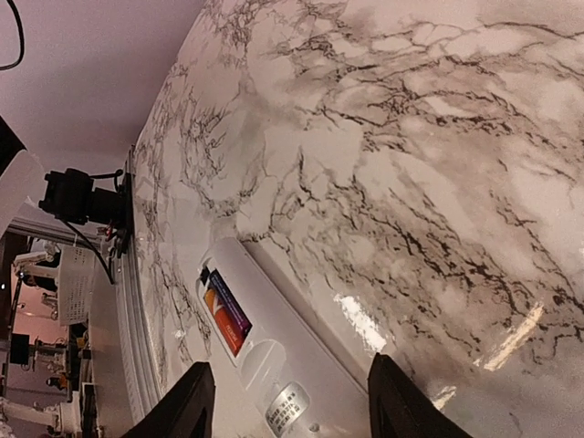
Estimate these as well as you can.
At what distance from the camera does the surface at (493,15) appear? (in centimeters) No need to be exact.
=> 9 cm
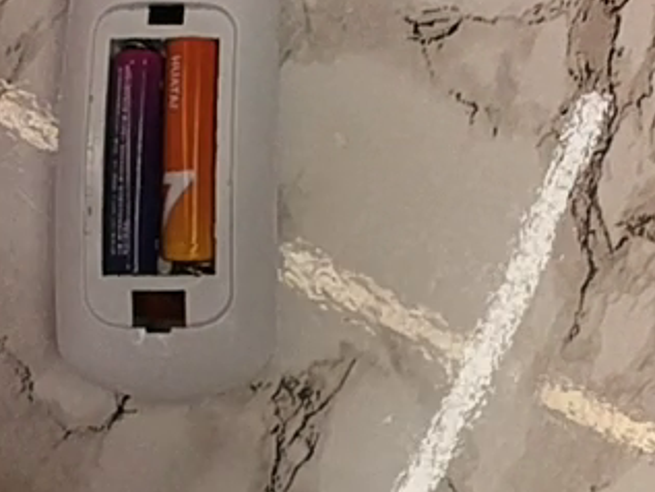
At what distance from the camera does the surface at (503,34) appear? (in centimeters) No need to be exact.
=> 16 cm
